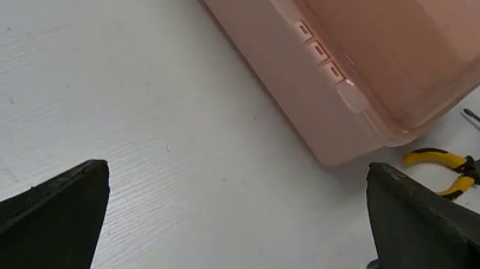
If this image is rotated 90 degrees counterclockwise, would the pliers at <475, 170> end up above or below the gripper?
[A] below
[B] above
B
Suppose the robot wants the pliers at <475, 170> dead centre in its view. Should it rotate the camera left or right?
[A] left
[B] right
B
